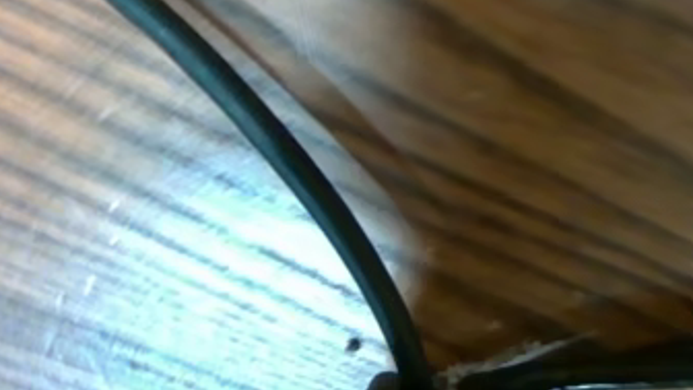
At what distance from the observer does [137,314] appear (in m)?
0.11

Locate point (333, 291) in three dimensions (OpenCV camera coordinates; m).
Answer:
(-0.002, 0.014, 0.097)

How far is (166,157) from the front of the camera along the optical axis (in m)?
0.09

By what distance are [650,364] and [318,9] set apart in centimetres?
6.7

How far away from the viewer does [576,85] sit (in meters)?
0.08

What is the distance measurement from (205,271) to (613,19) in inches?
2.54

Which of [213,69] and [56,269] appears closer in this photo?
[213,69]

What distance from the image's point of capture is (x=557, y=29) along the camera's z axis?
74 mm

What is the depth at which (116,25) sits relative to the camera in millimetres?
83

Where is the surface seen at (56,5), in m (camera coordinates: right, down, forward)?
(-0.034, -0.023, 0.083)

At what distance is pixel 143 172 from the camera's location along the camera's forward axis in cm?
9.2

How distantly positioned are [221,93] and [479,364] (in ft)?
0.18

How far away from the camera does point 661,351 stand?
0.09 meters

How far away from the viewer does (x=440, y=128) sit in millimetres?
82

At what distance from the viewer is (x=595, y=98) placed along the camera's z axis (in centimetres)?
7.7

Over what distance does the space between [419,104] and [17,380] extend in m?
0.08

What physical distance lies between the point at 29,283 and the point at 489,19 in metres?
0.08

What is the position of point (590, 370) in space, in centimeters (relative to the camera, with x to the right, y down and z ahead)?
(3.6, 2.6, 9.5)

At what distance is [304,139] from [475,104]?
0.072 feet

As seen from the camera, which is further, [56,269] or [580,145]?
[56,269]
